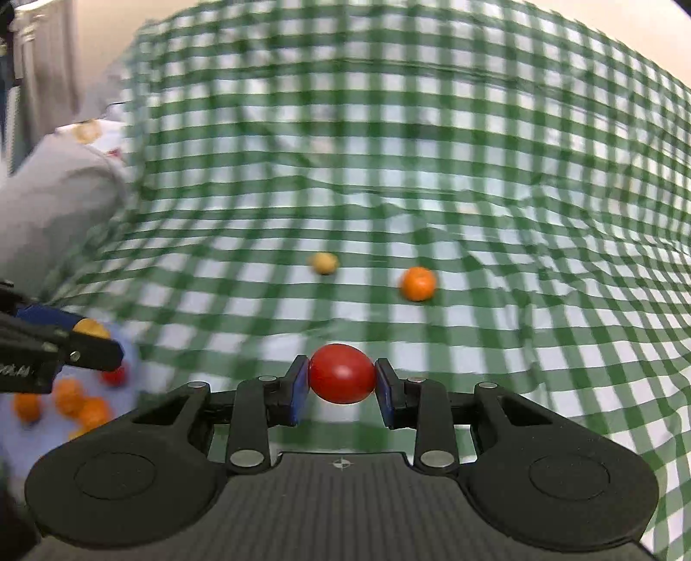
Operator: Along the viewing direction, how far away is the spot at (563, 322) in inches? Return JSON.
Robot: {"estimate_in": 12.5}
Operator: From where the camera is, is the spot at (604, 264) the more distant one compared to the spot at (566, 357)? Return JSON.
Robot: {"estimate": true}
Operator: Distance of the spot at (235, 31) from the lens in inches? Return JSON.
Robot: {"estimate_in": 17.0}
Operator: Which is closer to where the photo was taken from, the spot at (211, 130) or the spot at (346, 267)? Return JSON.
Robot: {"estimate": "spot at (346, 267)"}
Operator: What's the depth of the spot at (491, 434) in this frame in inches? Return JSON.
Robot: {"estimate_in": 2.6}
Operator: The spot at (211, 130) from the spot at (491, 434), distance in inches? Return JSON.
Robot: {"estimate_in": 24.3}
Operator: How far does the spot at (346, 267) sit from the spot at (604, 264) in inches? Return JSON.
Robot: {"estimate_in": 16.7}
